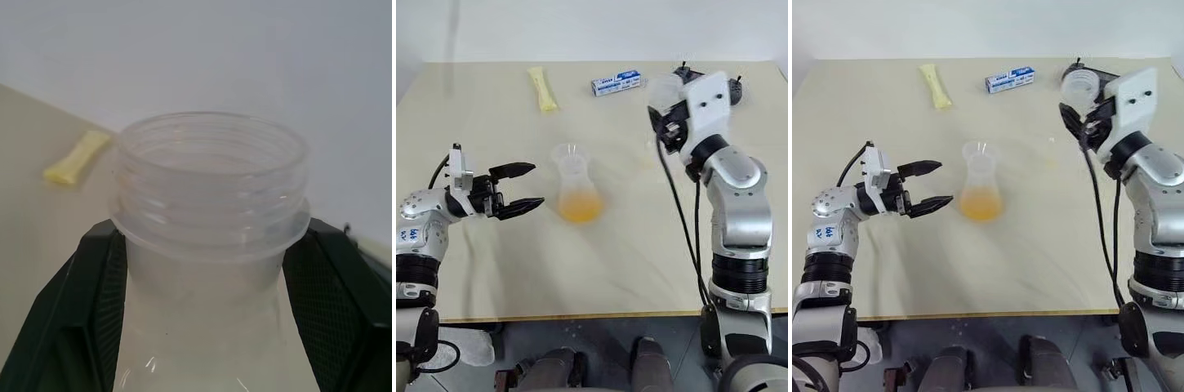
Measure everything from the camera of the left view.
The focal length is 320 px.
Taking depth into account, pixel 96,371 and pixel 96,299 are 1.5 cm apart.
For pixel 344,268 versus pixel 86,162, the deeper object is pixel 86,162.
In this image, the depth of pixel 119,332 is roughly 7.4 cm.
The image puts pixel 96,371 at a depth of 6.2 cm.
